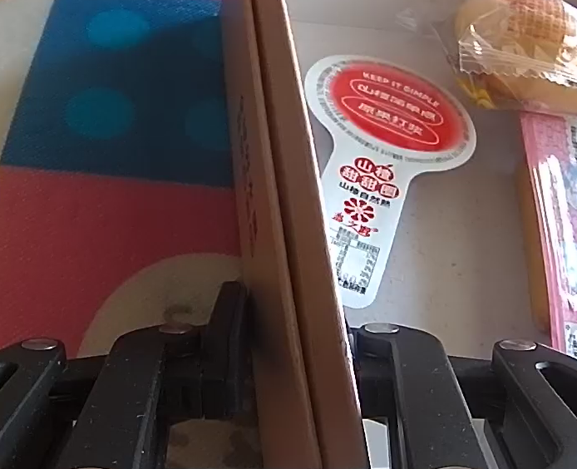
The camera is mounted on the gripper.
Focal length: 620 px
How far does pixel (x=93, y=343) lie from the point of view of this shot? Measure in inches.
6.1 in
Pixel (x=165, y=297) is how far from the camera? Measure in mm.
167 mm
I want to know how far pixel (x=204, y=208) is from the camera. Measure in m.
0.184 m
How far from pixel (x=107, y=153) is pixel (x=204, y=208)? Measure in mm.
36 mm
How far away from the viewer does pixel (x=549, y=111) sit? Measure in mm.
200 mm
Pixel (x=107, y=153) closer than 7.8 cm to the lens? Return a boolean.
False
